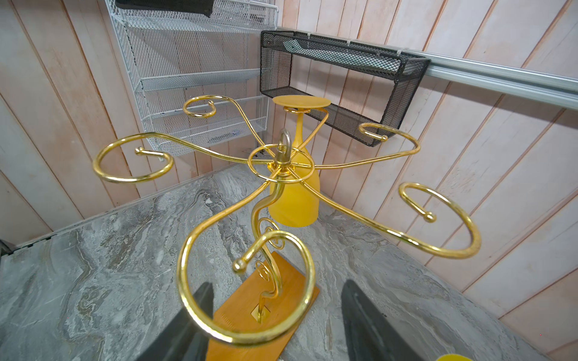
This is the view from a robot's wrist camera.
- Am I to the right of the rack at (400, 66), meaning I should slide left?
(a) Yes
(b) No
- (b) No
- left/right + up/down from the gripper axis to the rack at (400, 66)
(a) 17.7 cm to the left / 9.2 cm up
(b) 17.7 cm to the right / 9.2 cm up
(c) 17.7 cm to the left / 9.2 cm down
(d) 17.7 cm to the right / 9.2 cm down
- (b) 17.7 cm to the right / 9.2 cm up
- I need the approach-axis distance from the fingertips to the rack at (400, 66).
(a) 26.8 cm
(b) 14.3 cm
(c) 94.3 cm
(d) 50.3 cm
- (a) 26.8 cm
